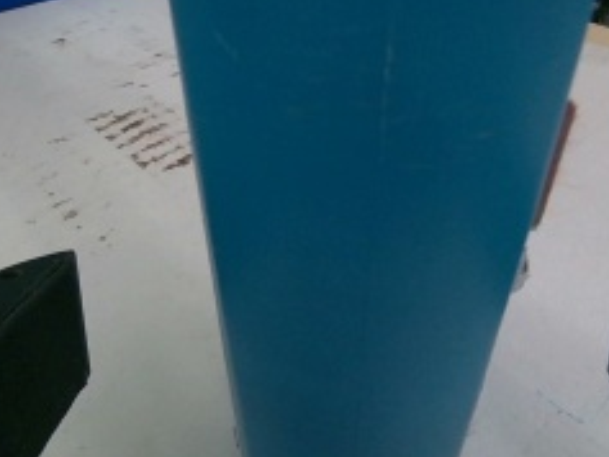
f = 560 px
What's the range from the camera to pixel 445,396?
about 7 centimeters
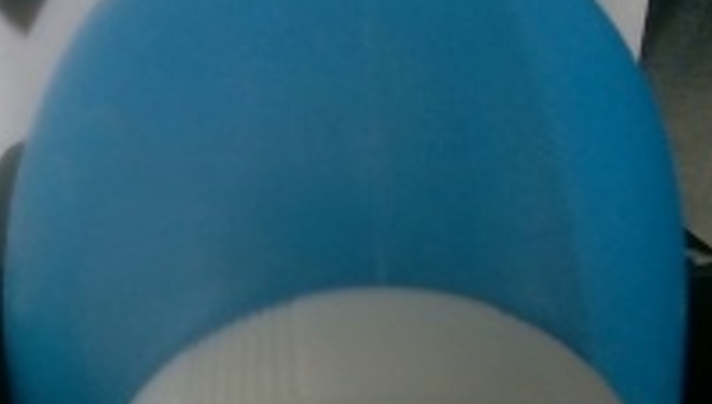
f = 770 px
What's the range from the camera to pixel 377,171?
about 7 centimeters
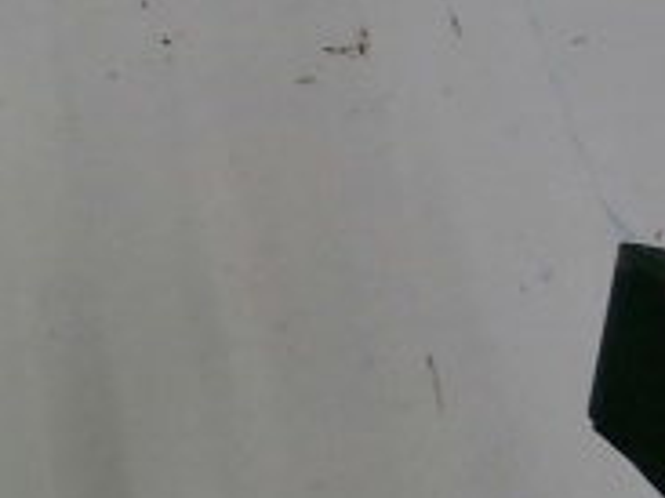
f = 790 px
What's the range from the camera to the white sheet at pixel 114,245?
about 20 centimeters
